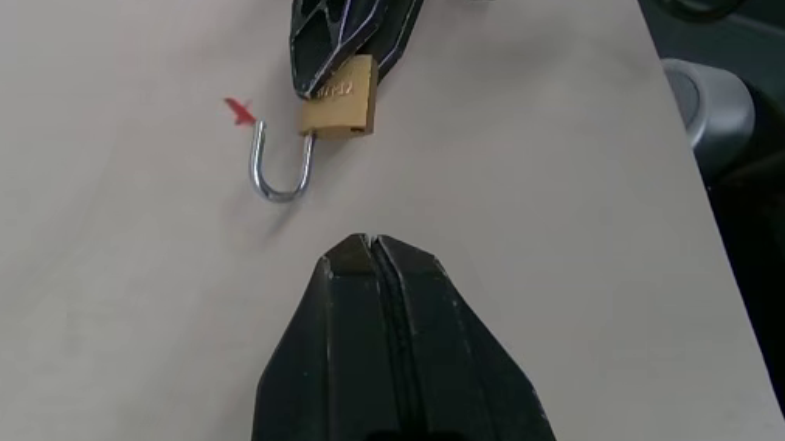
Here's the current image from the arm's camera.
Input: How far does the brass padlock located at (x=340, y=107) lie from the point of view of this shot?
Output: approx. 17.1 cm
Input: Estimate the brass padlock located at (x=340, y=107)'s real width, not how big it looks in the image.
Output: approx. 1.7 cm
